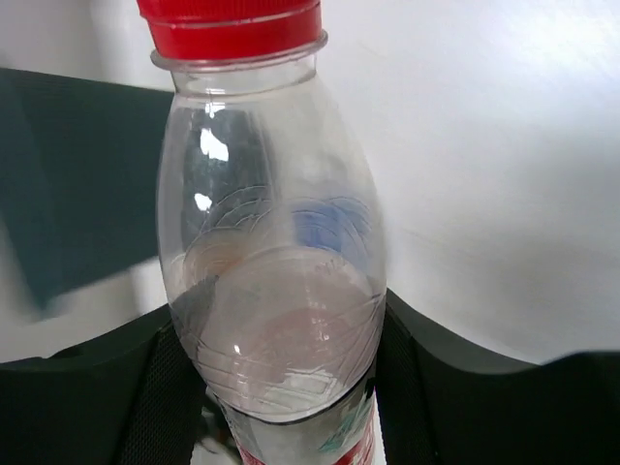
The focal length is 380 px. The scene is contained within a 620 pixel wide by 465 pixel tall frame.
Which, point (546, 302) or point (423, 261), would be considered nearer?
point (546, 302)

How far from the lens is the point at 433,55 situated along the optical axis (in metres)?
0.312

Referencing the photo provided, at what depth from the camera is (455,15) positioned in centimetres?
29.3

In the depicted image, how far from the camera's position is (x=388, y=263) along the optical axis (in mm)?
388

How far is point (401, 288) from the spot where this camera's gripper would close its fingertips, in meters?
0.255

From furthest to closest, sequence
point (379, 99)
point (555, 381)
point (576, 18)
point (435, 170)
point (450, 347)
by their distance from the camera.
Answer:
point (379, 99), point (435, 170), point (576, 18), point (450, 347), point (555, 381)

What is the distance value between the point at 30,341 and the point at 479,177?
2.807 feet

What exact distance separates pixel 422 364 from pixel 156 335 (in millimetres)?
58

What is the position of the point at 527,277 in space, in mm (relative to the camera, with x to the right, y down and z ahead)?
(172, 31, 297)

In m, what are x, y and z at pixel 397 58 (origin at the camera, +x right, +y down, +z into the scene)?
(0.077, -0.159, 0.334)

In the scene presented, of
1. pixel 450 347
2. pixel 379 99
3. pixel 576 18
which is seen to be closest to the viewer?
pixel 450 347

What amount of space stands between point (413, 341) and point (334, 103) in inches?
13.74

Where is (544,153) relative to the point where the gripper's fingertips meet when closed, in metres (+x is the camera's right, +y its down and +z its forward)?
(0.176, -0.078, 0.122)

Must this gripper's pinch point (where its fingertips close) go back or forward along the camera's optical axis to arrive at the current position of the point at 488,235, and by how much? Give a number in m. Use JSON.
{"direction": "forward", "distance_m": 0.162}

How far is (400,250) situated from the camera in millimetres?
374

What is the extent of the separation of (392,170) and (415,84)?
78mm

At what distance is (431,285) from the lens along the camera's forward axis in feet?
1.175

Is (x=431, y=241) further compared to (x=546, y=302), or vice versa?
(x=431, y=241)

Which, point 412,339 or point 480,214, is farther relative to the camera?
point 480,214

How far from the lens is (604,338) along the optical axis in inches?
10.61

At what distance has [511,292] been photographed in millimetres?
309

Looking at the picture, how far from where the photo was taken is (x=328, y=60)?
38.5 centimetres

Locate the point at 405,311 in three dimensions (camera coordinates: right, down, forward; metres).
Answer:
(0.026, 0.020, 0.103)

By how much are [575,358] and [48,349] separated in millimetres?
952

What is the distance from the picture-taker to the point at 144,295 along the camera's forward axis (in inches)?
35.66

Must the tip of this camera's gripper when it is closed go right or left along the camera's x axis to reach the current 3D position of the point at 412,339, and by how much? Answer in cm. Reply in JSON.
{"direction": "right", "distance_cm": 2.9}
